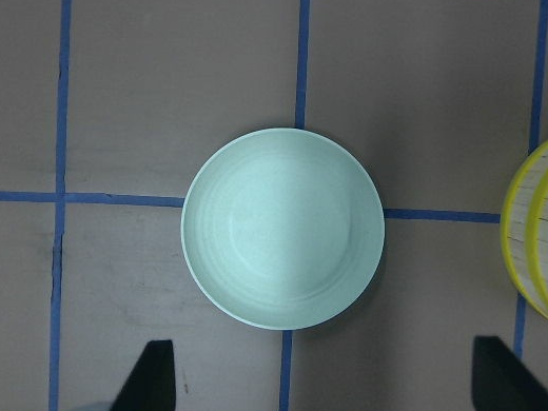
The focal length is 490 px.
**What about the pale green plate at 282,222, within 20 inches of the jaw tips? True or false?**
True.

